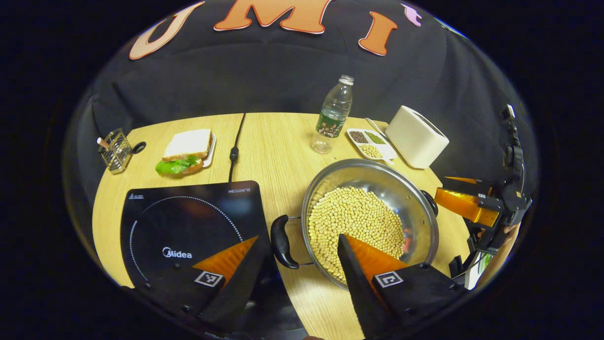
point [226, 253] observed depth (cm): 9.7
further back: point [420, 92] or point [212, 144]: point [420, 92]
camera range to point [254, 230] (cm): 17.6
